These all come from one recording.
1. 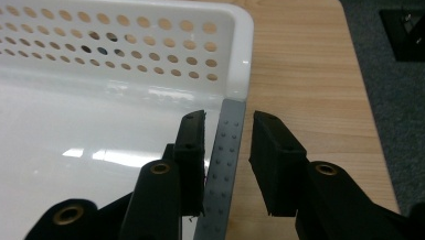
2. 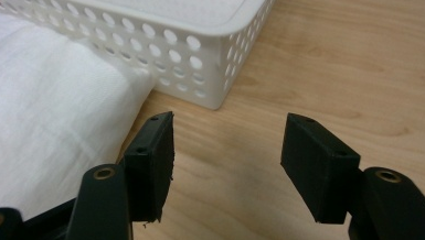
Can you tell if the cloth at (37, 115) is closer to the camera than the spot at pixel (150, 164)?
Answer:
no
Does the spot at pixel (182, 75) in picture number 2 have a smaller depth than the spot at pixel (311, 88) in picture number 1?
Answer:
yes
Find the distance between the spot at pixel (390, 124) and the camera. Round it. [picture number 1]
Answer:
86 cm
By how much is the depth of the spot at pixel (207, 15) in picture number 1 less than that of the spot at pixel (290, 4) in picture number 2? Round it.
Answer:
12 cm
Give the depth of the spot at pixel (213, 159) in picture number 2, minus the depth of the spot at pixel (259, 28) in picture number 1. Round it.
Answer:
-8 cm
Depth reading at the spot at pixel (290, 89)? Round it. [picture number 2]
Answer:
20 cm
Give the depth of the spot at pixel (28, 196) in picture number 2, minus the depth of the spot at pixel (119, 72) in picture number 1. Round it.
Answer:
-9 cm
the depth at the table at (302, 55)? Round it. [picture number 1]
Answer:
23 cm
